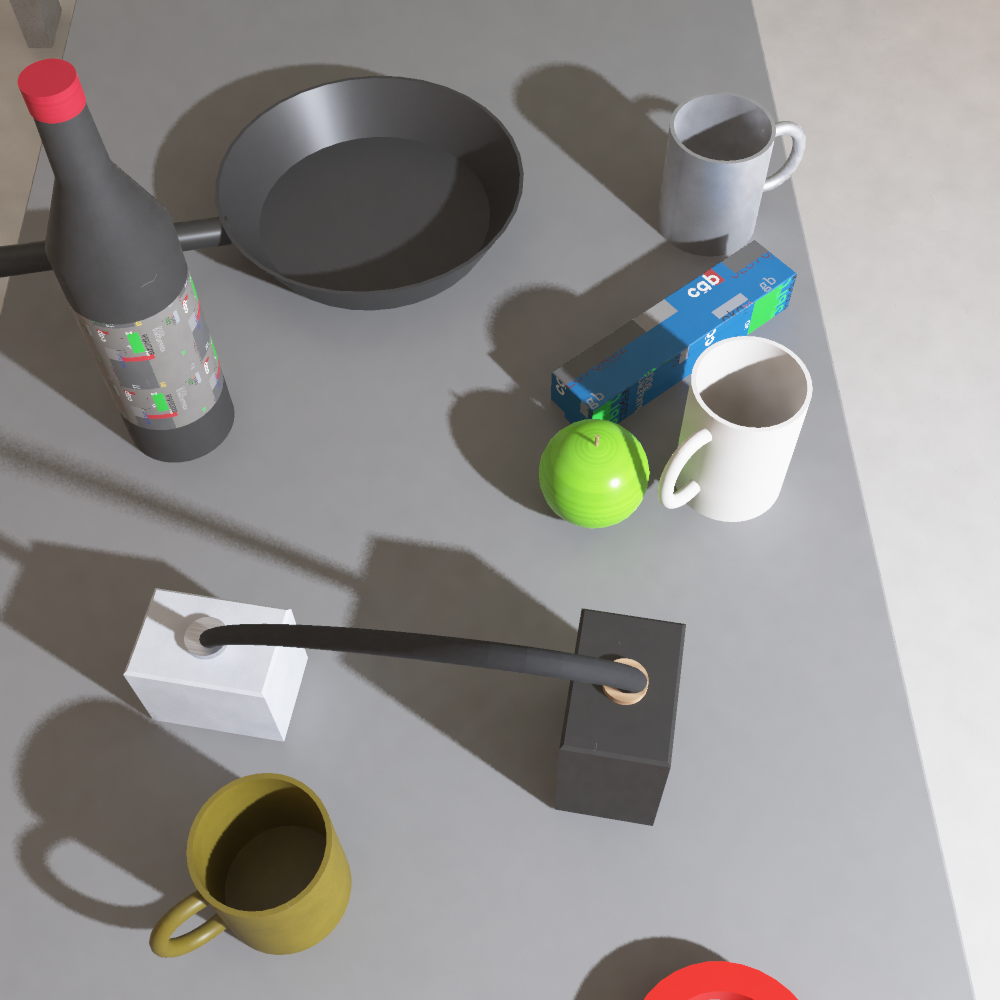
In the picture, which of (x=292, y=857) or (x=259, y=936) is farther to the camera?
(x=292, y=857)

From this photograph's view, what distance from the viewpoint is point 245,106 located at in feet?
3.503

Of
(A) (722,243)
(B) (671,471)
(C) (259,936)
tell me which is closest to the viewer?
(C) (259,936)

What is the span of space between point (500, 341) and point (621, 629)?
1.039 feet

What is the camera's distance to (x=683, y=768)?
74.6cm

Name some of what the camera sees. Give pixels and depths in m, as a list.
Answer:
- mug (718, 190): 0.909 m
- pan (357, 193): 1.004 m

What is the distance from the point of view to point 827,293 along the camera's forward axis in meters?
1.851

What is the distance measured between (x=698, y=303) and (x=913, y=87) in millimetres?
1440

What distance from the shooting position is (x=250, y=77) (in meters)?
1.088

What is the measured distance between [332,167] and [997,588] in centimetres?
103.7

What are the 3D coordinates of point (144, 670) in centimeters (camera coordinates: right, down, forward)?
(-20.4, 9.8, 70.6)

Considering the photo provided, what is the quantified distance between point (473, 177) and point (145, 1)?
39.2cm

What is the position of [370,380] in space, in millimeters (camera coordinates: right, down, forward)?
(-96, -88, 907)

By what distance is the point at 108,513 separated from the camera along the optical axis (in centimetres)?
84.8

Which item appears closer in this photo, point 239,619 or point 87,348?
point 239,619

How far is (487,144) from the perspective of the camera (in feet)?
3.277

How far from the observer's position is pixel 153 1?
114.7cm

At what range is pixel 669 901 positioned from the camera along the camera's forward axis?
70.4cm
